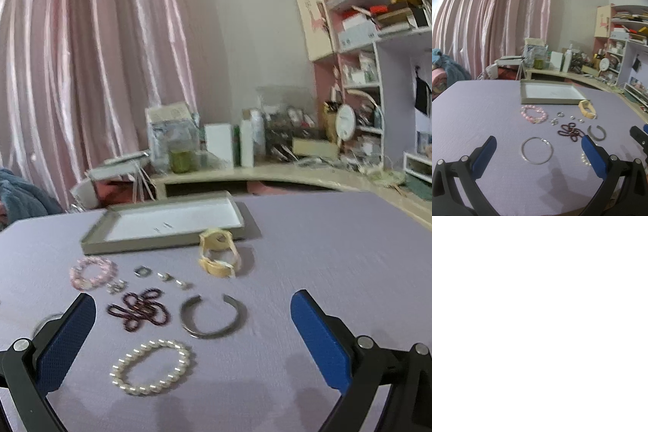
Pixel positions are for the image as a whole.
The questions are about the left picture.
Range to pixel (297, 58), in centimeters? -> Around 108.0 centimeters.
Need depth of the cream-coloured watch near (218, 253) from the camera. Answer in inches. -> Around 14.2 inches.
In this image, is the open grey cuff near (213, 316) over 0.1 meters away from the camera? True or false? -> True.
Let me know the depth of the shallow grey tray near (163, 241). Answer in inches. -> Around 14.9 inches.
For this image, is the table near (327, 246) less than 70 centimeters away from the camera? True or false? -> True.
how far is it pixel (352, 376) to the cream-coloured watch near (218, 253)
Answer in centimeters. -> Around 31.0 centimeters.
